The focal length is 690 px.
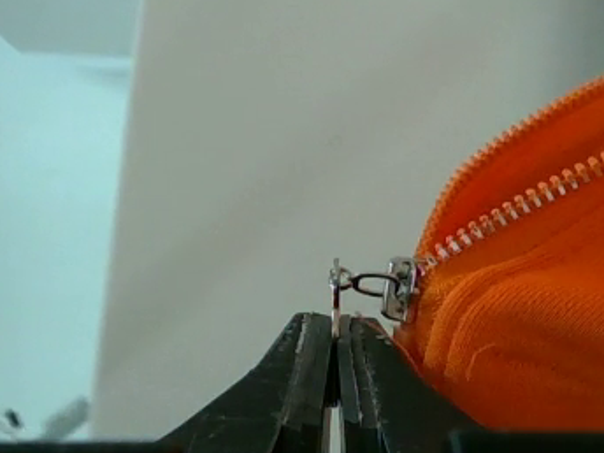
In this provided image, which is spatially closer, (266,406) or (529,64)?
(266,406)

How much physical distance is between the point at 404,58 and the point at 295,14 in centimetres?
13.3

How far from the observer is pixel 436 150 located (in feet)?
2.57

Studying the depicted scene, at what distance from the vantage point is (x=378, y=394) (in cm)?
9.7

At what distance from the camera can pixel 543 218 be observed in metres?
0.14

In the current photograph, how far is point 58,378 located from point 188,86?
6.817ft

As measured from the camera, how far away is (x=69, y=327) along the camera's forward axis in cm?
257.7

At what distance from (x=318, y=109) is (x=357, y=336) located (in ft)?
2.22

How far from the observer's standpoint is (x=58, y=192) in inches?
101.69

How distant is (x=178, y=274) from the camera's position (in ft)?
2.57

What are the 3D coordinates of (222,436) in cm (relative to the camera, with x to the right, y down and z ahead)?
(-0.9, 2.5, 8.1)

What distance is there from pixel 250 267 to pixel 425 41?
32.5 centimetres

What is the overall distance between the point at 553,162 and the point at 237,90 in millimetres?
674

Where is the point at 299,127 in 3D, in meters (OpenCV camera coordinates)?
(-0.002, -0.112, 0.786)

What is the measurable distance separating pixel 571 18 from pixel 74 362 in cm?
225.5

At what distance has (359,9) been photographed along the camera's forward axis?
0.78m

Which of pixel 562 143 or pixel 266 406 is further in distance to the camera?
pixel 562 143

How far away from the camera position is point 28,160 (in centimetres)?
259.2

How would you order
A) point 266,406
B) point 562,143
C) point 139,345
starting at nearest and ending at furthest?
point 266,406, point 562,143, point 139,345

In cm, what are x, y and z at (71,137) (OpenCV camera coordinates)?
(-84.6, -32.5, 258.2)

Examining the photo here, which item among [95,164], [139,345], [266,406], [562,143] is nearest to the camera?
[266,406]

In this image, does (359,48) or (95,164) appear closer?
(359,48)

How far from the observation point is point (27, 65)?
2.60m
